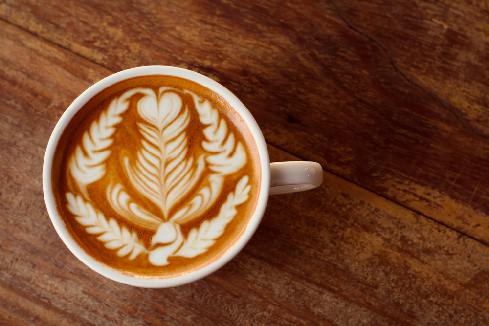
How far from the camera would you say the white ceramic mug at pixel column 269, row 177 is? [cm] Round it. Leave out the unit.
20

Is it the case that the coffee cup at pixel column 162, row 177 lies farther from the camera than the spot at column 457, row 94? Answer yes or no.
no

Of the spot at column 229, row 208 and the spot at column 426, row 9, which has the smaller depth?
spot at column 229, row 208

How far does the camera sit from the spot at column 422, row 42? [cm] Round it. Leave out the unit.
25

